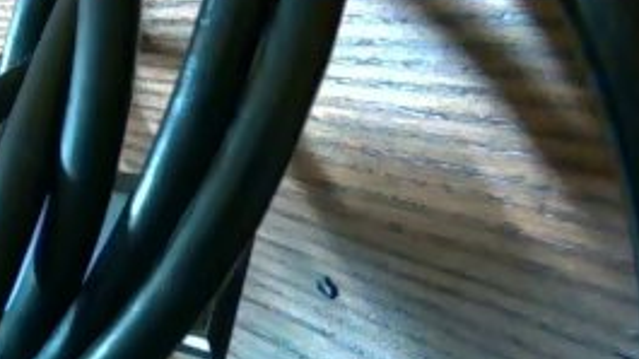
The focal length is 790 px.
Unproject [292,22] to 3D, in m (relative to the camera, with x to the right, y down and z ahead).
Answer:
(-0.003, -0.013, 0.070)

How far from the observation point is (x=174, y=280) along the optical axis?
69mm

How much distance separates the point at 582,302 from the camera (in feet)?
0.259

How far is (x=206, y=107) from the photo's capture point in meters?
0.069

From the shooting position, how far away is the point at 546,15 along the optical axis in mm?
75

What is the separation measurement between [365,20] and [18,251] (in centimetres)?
4.5

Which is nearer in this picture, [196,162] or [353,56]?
[196,162]

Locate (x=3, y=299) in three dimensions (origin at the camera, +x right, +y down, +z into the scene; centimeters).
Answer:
(-3.2, 1.2, 7.5)

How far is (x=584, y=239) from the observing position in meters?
0.077

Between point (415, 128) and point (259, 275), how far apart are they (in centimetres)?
3.8

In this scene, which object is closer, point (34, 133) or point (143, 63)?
point (34, 133)

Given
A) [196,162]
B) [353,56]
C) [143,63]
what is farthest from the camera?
[143,63]

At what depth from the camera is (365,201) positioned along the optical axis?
96 mm

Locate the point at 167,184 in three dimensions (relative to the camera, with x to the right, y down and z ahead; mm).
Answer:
(-14, 0, 70)

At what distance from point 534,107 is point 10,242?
0.168 ft

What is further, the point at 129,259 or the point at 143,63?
the point at 143,63

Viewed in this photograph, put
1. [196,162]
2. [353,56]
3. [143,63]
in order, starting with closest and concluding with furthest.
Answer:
[196,162], [353,56], [143,63]

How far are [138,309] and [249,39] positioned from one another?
0.026 m

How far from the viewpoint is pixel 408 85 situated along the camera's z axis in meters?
0.088

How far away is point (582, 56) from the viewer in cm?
7.2

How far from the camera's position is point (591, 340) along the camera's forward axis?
0.079 meters
